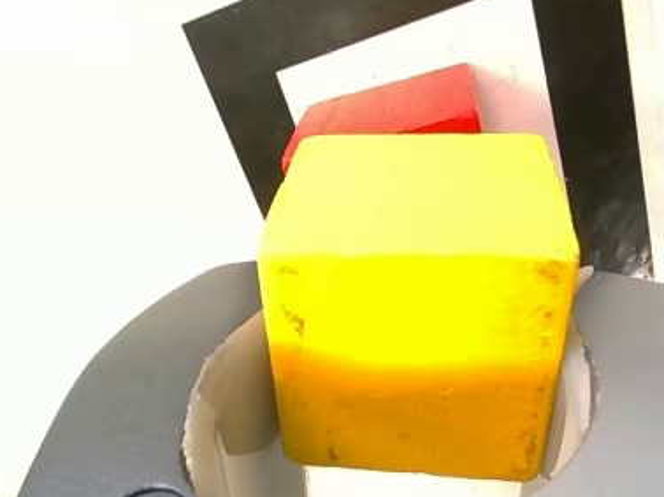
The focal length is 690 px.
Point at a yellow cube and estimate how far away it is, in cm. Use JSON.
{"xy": [417, 253], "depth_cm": 8.6}
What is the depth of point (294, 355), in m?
0.10
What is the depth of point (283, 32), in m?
0.17
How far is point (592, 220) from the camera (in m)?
0.18
